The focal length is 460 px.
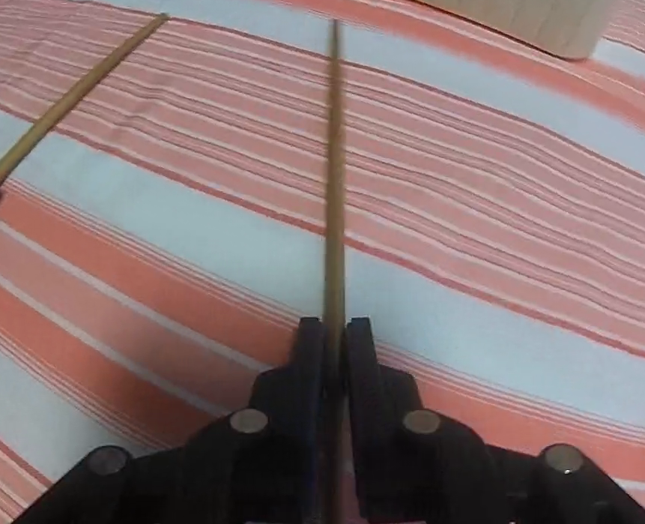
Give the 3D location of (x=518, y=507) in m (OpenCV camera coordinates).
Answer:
(0.034, 0.045, 0.069)

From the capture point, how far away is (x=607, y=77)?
0.623 ft

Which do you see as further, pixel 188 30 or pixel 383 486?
pixel 188 30

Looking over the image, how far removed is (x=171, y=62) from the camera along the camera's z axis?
17.8cm

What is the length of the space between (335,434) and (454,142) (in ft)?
0.367

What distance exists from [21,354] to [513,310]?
0.156 m

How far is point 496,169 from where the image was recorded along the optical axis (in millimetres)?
159

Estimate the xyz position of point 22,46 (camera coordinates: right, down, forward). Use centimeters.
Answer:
(-16.0, -10.8, 18.4)

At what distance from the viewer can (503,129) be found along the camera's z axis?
168 millimetres

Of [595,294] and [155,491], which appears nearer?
[155,491]

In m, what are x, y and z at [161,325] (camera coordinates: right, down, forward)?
(-0.047, 0.019, 0.129)

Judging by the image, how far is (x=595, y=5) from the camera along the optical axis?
0.162 metres

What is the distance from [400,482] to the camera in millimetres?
72

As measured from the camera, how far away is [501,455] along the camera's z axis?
0.248ft

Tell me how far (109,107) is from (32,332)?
0.312ft

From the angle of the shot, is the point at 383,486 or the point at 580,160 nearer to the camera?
the point at 383,486

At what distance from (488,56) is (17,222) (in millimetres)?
211

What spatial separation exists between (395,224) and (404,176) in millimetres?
20

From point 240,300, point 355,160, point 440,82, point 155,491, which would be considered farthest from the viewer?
point 440,82

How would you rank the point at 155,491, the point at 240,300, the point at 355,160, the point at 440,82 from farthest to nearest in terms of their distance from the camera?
the point at 440,82 > the point at 355,160 > the point at 240,300 > the point at 155,491

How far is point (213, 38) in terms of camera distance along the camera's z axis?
0.608ft

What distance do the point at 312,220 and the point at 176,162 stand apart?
0.178ft

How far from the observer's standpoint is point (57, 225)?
14.2cm
